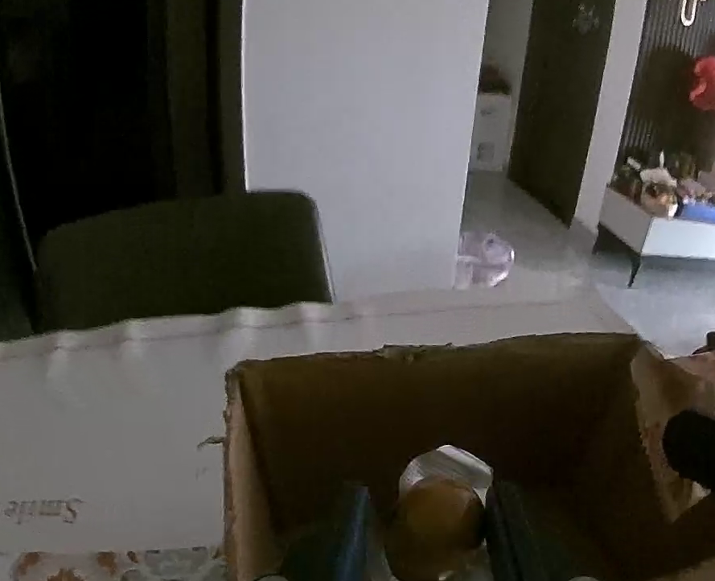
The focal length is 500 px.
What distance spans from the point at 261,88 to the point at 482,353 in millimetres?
1059

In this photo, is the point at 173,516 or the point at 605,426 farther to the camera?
the point at 173,516

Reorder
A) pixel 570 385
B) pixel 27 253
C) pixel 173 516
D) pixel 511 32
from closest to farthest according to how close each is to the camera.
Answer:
pixel 570 385, pixel 173 516, pixel 27 253, pixel 511 32

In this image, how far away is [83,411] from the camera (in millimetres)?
410

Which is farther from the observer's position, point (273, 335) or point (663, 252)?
point (663, 252)

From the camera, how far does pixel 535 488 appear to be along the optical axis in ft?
1.043

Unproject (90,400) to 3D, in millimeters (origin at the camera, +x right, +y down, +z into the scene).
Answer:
(-264, 95, 424)

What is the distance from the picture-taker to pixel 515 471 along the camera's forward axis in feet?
0.994

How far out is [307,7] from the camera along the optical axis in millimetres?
1031

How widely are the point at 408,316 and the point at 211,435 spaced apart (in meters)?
0.252

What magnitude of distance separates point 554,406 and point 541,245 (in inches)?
92.03

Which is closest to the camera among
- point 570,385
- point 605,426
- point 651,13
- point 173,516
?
point 570,385

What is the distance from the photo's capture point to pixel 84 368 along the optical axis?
0.465 metres

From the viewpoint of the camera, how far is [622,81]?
2.044 metres

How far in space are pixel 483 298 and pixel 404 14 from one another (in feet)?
2.796

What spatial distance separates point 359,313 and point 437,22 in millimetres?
907

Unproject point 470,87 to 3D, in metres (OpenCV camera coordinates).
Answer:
(0.275, -0.543, 1.203)

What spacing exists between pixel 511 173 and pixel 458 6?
244.3 centimetres

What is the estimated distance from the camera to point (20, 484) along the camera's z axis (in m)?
0.333

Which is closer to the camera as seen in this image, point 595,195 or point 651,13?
point 651,13

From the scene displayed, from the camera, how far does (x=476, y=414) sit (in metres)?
0.264

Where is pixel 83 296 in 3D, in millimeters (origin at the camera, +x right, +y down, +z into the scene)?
(-330, -5, 531)

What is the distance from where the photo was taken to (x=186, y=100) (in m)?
1.216
